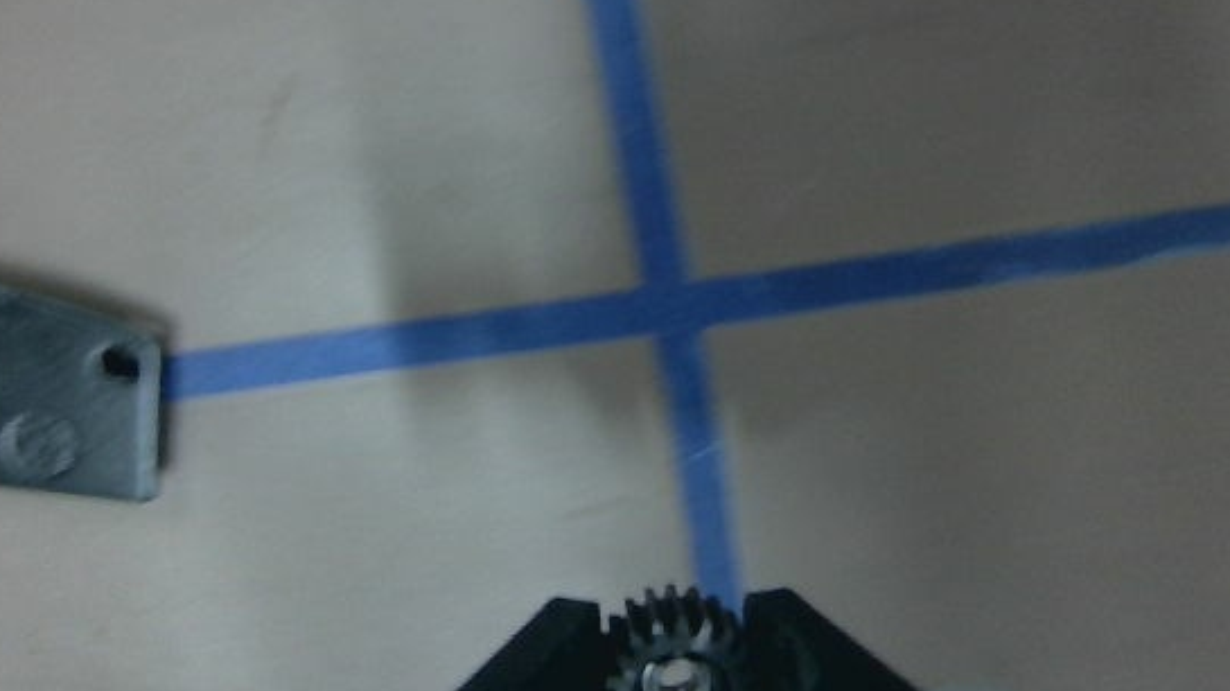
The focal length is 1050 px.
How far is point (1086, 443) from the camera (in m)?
0.219
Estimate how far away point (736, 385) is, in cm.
21.7
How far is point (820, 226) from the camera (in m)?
0.211
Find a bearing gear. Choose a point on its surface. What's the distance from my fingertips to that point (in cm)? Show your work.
Where the fingertips would meet: at (667, 637), depth ≈ 16.0 cm
Bearing gear: at (673, 687), depth ≈ 14.3 cm
Ahead = object depth - fingertip depth = 14.3 - 16.0 = -1.7 cm
Right of the fingertips ≈ 0.0 cm
Down from the fingertips ≈ 0.1 cm
Distance = sqrt(ahead^2 + right^2 + down^2) = sqrt((-1.7)^2 + 0.0^2 + 0.1^2) = 1.7 cm
